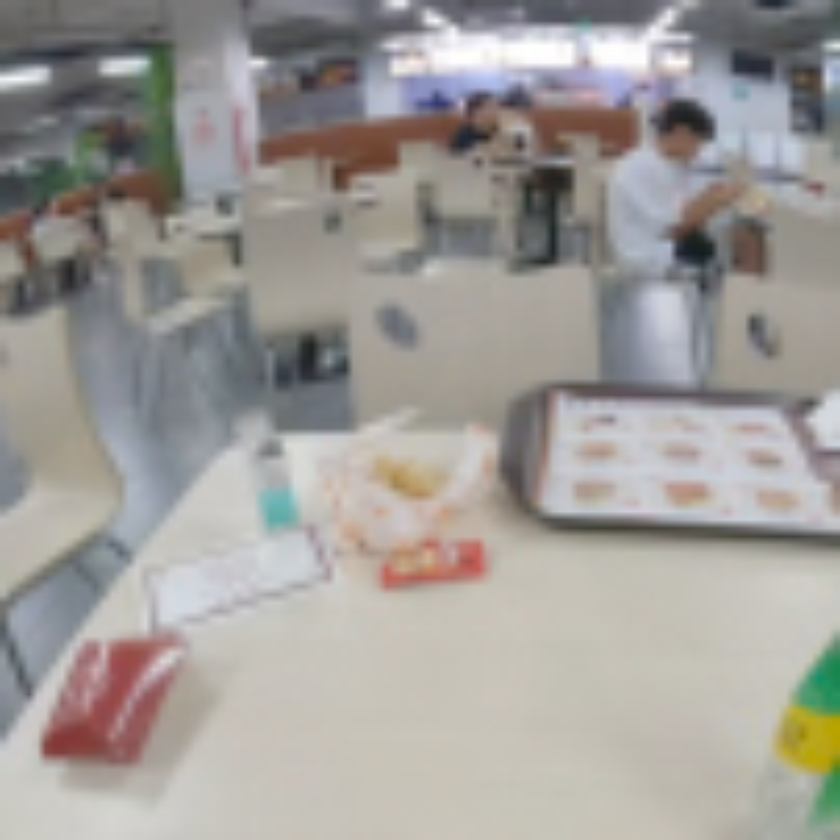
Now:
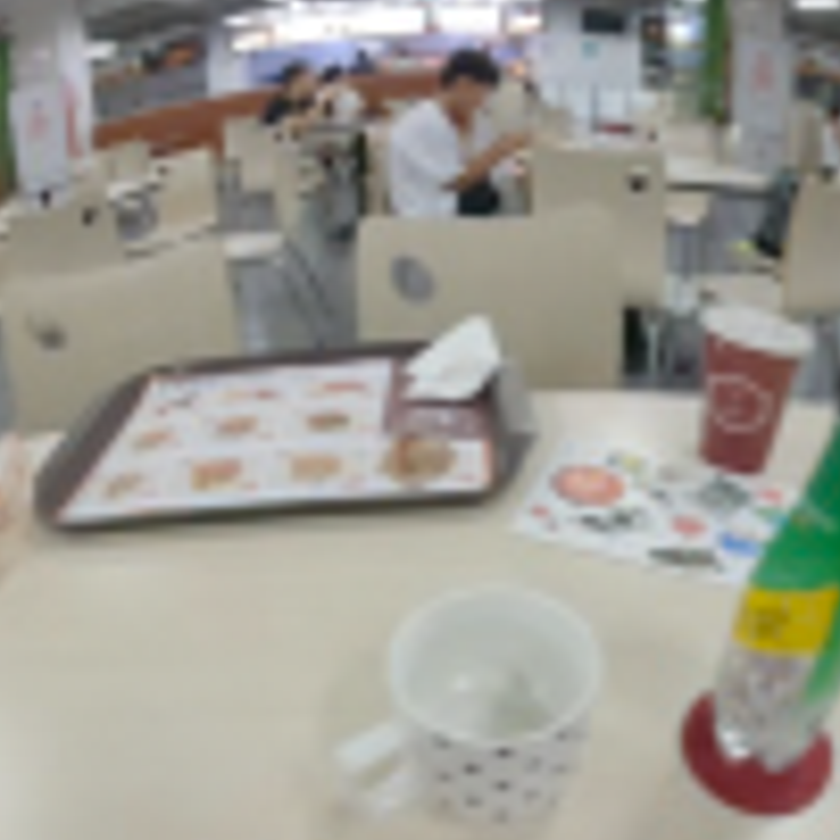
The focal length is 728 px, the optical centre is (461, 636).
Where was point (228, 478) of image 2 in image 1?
[702, 498]
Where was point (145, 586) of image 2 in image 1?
[671, 586]
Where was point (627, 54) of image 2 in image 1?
[777, 99]
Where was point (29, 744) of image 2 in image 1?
[622, 720]
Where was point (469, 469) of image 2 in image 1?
out of view
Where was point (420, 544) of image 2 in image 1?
out of view
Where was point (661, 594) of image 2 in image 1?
out of view
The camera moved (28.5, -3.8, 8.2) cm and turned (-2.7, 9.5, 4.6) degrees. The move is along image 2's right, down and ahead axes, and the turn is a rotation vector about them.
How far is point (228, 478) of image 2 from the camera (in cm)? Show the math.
Same point in image 1: (702, 498)
Lens distortion: too large to triangulate
Depth: about 55.2 cm
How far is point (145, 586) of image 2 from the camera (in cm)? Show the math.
Same point in image 1: (671, 586)
Lens distortion: too large to triangulate
Depth: about 47.4 cm
